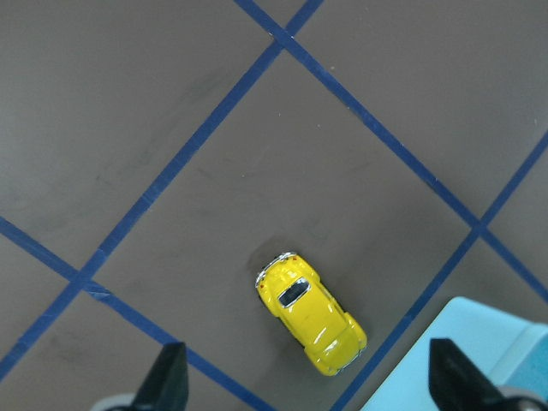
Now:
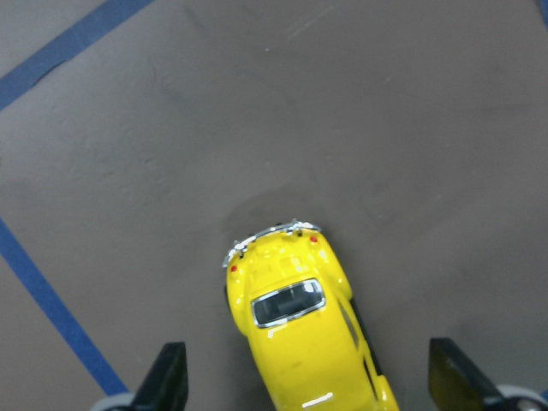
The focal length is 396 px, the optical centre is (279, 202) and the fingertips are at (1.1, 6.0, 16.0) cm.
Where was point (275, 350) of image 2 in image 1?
[295, 315]
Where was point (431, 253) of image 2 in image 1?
[349, 244]
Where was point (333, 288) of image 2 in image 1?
[311, 278]
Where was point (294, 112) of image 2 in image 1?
[265, 200]
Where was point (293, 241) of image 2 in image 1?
[285, 263]
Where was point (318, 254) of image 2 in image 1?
[299, 265]
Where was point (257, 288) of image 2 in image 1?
[277, 291]
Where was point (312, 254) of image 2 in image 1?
[296, 266]
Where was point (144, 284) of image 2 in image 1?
[214, 311]
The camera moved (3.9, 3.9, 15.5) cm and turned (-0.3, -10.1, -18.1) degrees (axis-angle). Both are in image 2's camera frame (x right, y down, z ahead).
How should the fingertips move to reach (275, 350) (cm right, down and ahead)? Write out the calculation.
In image 1: (295, 315)
Lens distortion: small
Corrected for the turn = (295, 315) rotated by (0.3, 10.1, 18.1) degrees = (328, 325)
Shift in x = 328 − 275 = 53 px
Pixels from centre = 328 − 279 = 49 px
Depth = (focal length × move right − pixels from centre × move ahead) / shift = (396 × 3.9 − 49 × 15.5) / 53 = (1544.4 − 759.5) / 53 = 784.9 / 53 = 14.8 cm
Right of the camera = (x − centre x) × depth / focal length = (275 − 279) × 14.8 / 396 = -0.1 cm
Down from the camera = (y − centre y) × depth / focal length = (350 − 202) × 14.8 / 396 = 5.5 cm
From the fingertips = (right, down, depth) − fingertips = (-0.1, 5.5, 14.8) − (1.1, 6.0, 16.0) = (-1.2, -0.5, -1.2) cm
Between the fingers? yes
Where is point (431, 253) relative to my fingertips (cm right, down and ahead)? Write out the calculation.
In image 1: (349, 244)
Lens distortion: small
Corrected for the turn = (349, 244) rotated by (0.3, 10.1, 18.1) degrees = (405, 276)
Shift in x = 405 − 431 = -26 px
Pixels from centre = 405 − 279 = 126 px
Depth = (focal length × move right − pixels from centre × move ahead) / shift = (396 × 3.9 − 126 × 15.5) / (-26) = (1544.4 − 1953) / (-26) = -408.6 / (-26) = 15.7 cm
Right of the camera = (x − centre x) × depth / focal length = (431 − 279) × 15.7 / 396 = 6.0 cm
Down from the camera = (y − centre y) × depth / focal length = (253 − 202) × 15.7 / 396 = 2.0 cm
From the fingertips = (right, down, depth) − fingertips = (6.0, 2.0, 15.7) − (1.1, 6.0, 16.0) = (4.9, -4.0, -0.3) cm
Between the fingers? no
